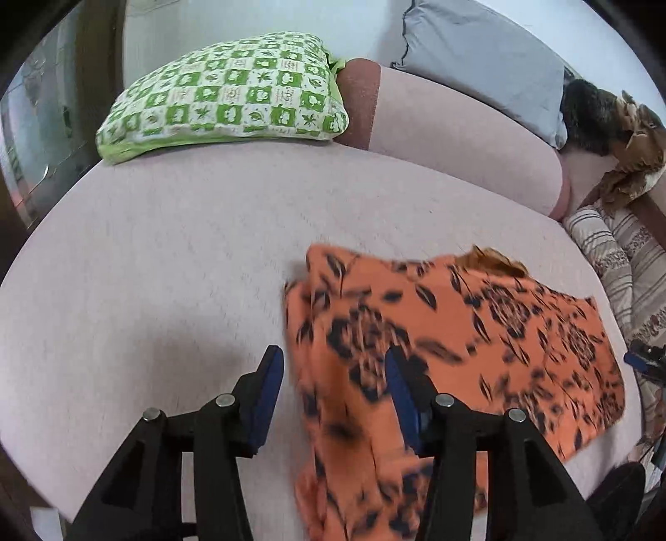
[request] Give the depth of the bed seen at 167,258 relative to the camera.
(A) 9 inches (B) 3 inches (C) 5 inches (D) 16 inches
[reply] A
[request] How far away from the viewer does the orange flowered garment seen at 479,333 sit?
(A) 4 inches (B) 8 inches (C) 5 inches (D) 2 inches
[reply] B
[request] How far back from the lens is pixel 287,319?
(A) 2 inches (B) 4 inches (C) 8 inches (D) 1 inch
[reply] C
